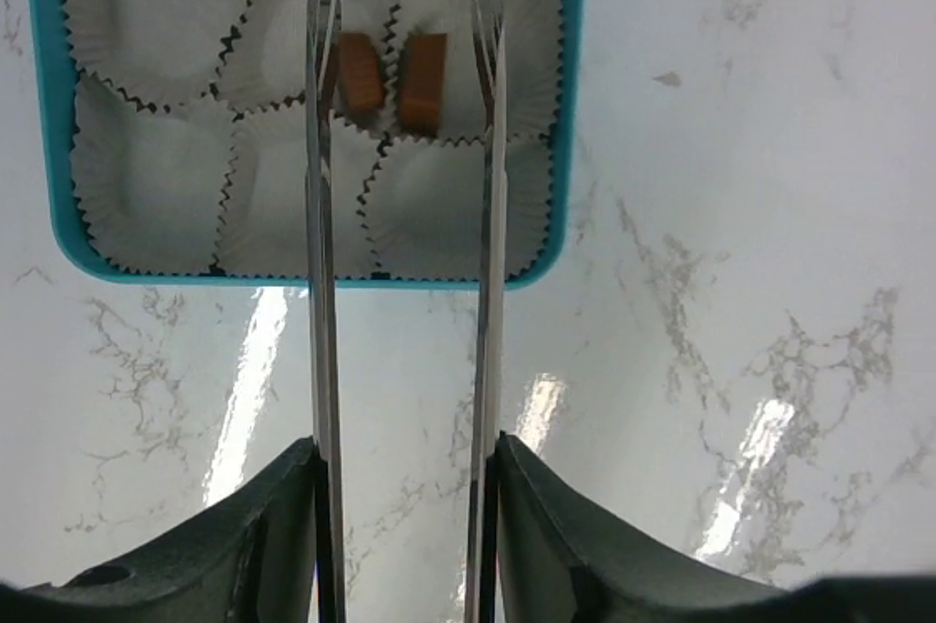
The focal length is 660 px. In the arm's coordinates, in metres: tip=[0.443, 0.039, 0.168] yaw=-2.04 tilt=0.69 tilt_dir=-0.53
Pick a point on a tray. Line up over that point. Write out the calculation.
Tray: at (57, 74)
Going straight down, the gripper lands at: (390, 345)
Gap right in the image ≈ -0.117 m
Gap up in the image ≈ 0.105 m
Image right, in the arm's axes = (cos(yaw), sin(yaw)) = (cos(-2.04), sin(-2.04)) = (-0.452, -0.892)
Image up, in the arm's axes = (-sin(yaw), cos(yaw)) = (0.892, -0.452)
Move = gap right × image right + gap up × image up = -0.117 × (-0.452, -0.892) + 0.105 × (0.892, -0.452) = (0.147, 0.057) m
Target = tip + move = (0.443, 0.039) + (0.147, 0.057) = (0.590, 0.096) m
Length of the move = √(0.147² + 0.057²) = 0.158 m
Lined up already (within 0.02 m)? 0.158 ≥ 0.02, so no
